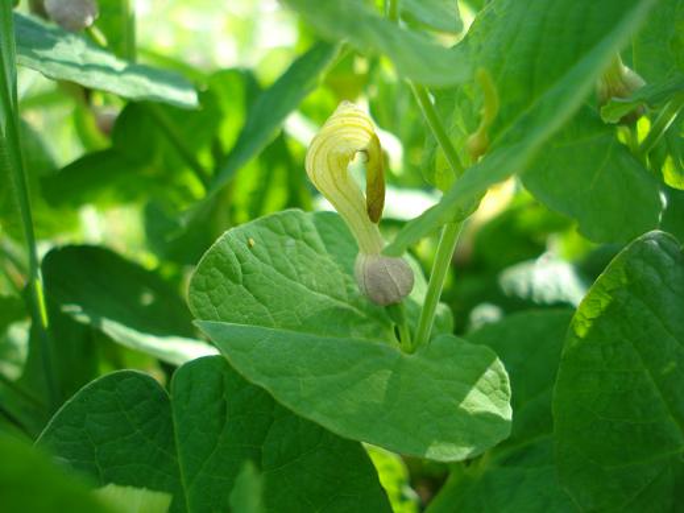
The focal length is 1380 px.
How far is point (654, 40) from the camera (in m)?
0.276
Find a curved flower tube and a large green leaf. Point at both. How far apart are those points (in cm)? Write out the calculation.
Curved flower tube: at (353, 202), depth ~ 24.9 cm
Large green leaf: at (340, 343), depth ~ 24.3 cm
Gap in the image plane ~ 2.5 cm
Depth gap = 24.9 - 24.3 = 0.6 cm
Distance = sqrt(gap in the image plane**2 + depth gap**2) = sqrt(2.5**2 + 0.6**2) = 2.6 cm
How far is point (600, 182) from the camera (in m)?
0.263
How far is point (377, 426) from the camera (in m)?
0.226
